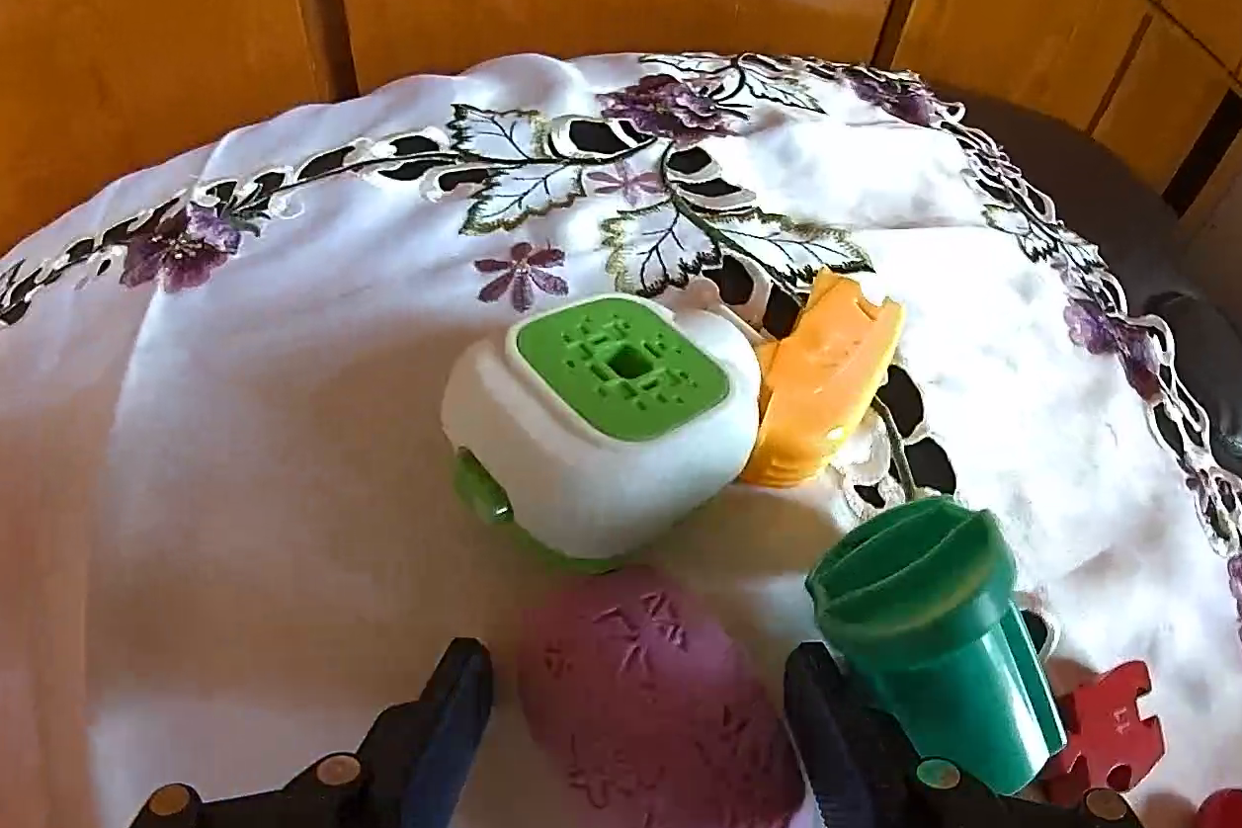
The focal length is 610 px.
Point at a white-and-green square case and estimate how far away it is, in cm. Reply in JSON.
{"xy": [611, 434], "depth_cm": 9.9}
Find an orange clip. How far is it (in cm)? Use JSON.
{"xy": [824, 393], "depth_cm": 13.5}
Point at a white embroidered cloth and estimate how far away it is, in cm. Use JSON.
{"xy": [244, 493], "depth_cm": 13.1}
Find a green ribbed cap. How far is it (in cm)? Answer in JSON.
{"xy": [926, 642], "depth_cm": 8.0}
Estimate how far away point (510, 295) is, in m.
0.168
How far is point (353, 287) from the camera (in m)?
0.165
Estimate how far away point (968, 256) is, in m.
0.207
